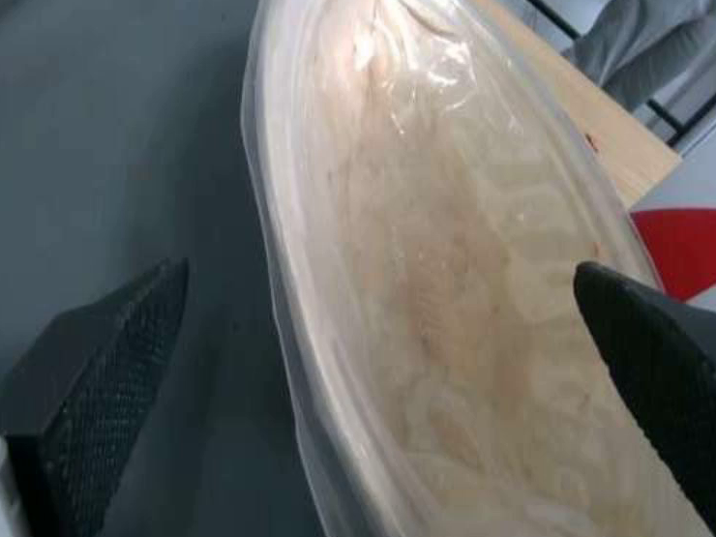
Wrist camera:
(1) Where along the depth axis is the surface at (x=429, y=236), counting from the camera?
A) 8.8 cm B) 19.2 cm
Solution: B)
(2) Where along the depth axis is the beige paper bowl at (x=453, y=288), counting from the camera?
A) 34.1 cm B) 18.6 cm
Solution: B)
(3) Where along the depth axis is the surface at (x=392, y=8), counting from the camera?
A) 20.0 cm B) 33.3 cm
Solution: A)
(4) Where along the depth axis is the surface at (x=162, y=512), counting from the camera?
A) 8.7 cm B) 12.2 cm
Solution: B)
